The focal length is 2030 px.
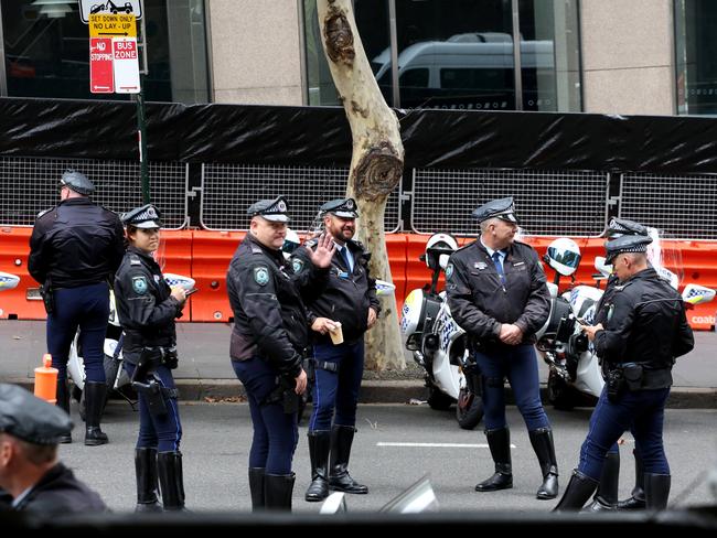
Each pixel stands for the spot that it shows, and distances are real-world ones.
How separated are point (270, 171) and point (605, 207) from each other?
13.1ft

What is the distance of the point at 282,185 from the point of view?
23744mm

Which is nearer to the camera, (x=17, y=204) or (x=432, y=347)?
(x=432, y=347)

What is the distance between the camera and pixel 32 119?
23057mm

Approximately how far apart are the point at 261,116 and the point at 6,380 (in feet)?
21.0

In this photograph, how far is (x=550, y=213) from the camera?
24.2 metres

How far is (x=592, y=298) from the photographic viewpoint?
16.6m

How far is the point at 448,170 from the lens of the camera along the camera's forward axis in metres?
24.0

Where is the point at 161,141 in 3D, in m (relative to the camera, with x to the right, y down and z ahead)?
(-2.26, -1.46, 23.29)

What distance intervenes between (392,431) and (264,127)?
772 cm

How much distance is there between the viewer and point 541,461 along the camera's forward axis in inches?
525

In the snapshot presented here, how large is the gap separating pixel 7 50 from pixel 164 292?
13.7 m

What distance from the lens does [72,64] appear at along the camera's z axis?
996 inches

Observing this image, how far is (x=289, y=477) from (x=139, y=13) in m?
8.59

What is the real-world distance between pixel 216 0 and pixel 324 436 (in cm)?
1319

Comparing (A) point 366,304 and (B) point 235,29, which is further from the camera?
(B) point 235,29

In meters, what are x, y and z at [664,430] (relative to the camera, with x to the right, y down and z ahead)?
(2.49, 1.31, 16.49)

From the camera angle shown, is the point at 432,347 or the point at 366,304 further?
the point at 432,347

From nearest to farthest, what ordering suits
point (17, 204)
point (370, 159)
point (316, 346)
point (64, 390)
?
point (316, 346) < point (64, 390) < point (370, 159) < point (17, 204)

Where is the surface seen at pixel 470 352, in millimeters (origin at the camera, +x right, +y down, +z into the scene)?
(796, 592, 14430)

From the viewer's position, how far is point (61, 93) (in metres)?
25.3

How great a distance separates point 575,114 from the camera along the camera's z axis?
78.3 ft

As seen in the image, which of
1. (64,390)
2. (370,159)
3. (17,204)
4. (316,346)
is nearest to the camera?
(316,346)
